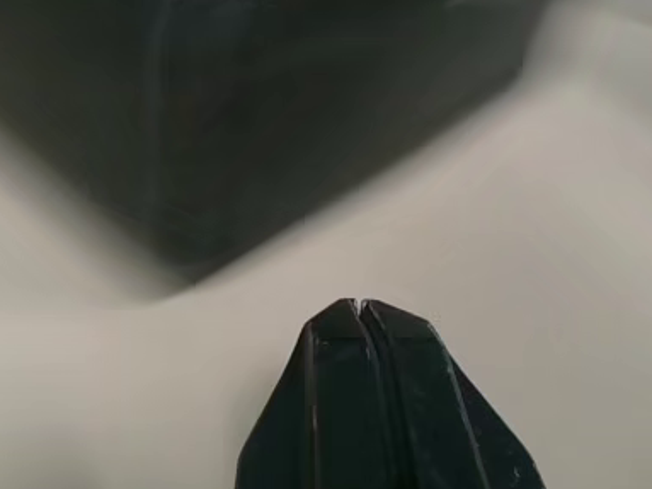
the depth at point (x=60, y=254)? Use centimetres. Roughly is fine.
Looking through the camera, point (x=60, y=254) is about 14 centimetres away.
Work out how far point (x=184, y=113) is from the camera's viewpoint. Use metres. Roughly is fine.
The estimated depth of point (x=184, y=113) from the camera is 0.12 metres.
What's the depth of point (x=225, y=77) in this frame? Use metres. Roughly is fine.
The camera is separated from point (x=225, y=77) by 0.12 metres.
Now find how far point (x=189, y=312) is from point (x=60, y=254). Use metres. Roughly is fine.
Taking depth into account, point (x=60, y=254) and point (x=189, y=312) are 0.03 metres apart.
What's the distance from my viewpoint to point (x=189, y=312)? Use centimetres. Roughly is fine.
Point (x=189, y=312) appears at a camera distance of 14 centimetres.
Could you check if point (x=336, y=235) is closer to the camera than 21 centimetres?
yes
